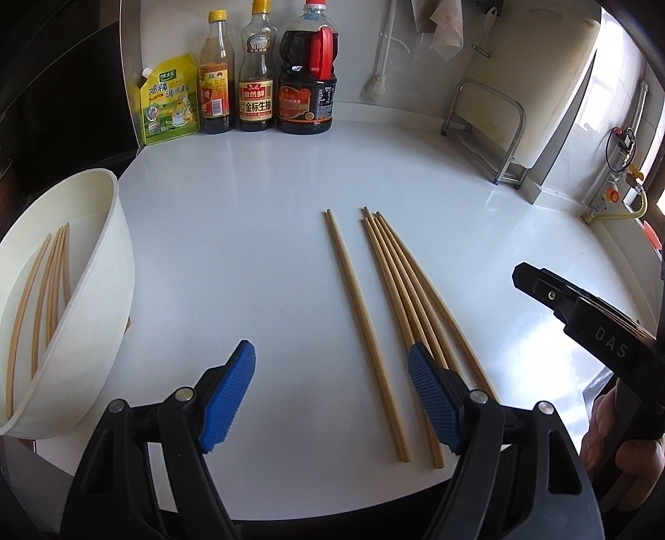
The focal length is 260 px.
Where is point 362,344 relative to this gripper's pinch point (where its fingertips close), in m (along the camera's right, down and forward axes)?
(0.023, 0.014, 0.052)

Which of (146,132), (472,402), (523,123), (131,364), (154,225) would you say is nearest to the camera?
(472,402)

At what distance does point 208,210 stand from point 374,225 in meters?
0.18

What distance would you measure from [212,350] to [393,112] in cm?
55.4

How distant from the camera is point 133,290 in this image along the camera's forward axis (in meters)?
0.17

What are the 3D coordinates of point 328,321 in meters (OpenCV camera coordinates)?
(-0.002, 0.033, 0.191)

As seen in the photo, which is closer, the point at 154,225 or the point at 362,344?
the point at 362,344

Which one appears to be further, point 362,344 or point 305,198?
point 305,198

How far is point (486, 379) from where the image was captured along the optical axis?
0.551ft

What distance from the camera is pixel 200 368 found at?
0.16 metres

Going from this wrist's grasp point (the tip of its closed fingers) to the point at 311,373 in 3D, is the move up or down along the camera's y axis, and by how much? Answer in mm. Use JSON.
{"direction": "down", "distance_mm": 30}

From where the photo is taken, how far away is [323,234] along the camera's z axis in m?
0.25

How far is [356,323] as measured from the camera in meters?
0.19

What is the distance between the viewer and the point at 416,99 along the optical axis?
1.434 ft

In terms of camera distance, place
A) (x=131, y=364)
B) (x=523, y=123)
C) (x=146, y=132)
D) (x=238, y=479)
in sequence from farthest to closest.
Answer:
(x=146, y=132) → (x=523, y=123) → (x=131, y=364) → (x=238, y=479)

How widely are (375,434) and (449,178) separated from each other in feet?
1.23

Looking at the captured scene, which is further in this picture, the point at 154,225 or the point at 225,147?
the point at 225,147

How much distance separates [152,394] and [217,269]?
12.1 centimetres

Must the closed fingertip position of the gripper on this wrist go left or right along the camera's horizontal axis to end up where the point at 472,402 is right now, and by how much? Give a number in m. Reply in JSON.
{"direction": "right", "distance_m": 0.047}

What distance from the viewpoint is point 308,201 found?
27.4 centimetres

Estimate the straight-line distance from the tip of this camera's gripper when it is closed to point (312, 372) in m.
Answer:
0.05

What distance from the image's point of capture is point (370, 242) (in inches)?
9.66

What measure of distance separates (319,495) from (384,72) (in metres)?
0.62

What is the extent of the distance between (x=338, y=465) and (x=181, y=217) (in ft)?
0.91

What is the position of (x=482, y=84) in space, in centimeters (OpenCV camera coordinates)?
(30.2, -38.7, 32.8)

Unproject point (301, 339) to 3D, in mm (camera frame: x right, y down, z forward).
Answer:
(-22, 44, 179)

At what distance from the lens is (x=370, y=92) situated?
1.357 ft
